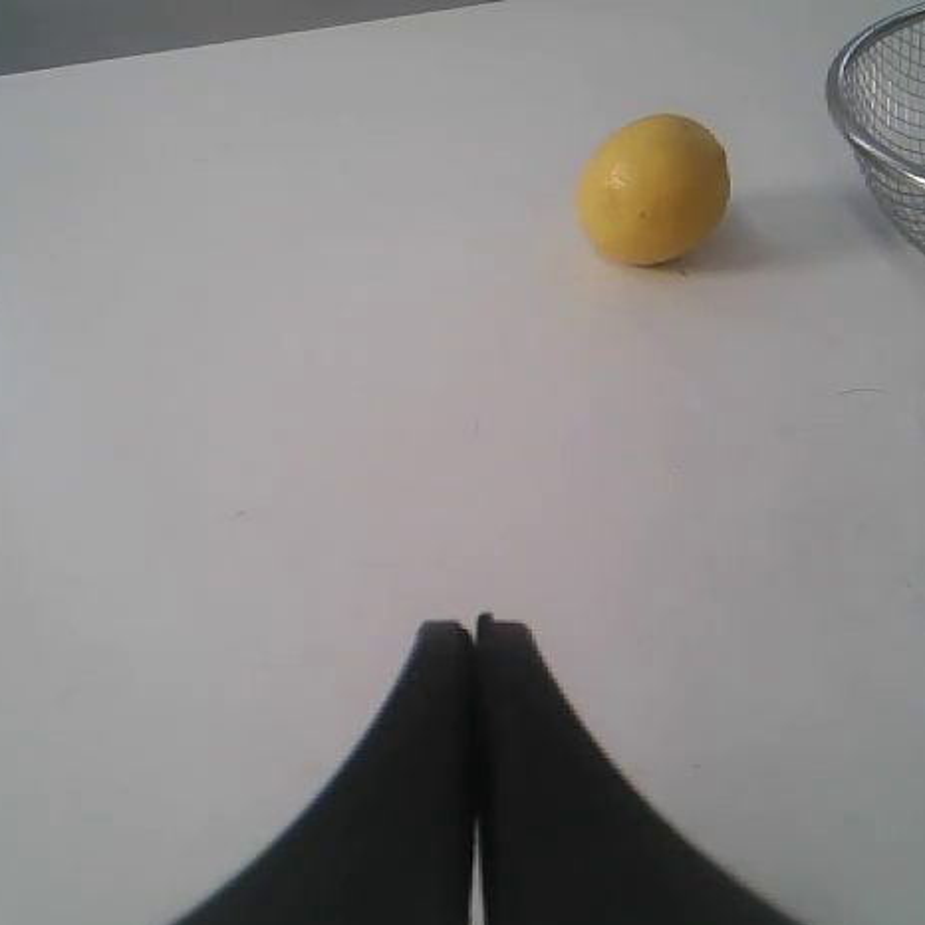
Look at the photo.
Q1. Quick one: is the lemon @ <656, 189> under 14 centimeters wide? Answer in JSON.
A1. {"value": true}

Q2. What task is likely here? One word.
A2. Picking

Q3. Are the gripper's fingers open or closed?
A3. Closed, or very nearly

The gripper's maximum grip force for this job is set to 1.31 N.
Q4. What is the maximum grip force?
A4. 1.31 N

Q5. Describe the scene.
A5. A yellow lemon sits on a plain white surface, with part of a metal mesh basket or strainer at the upper right edge. Two dark gripper fingers reach in from the bottom, close together and holding nothing visible. A grey strip shows beyond the surface at the top left.

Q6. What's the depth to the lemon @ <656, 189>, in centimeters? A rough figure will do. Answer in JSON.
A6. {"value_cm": 37}

